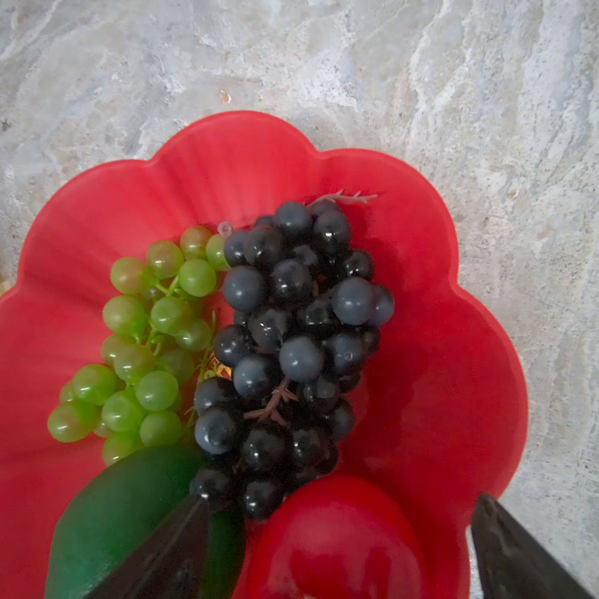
If you stood beside the camera facing the same way as the lens, which side is the green oval fruit @ (113,518) on, left or right?
left
If the gripper and the green oval fruit @ (113,518) were listed in the camera's left-to-right order, would the green oval fruit @ (113,518) come first?
yes
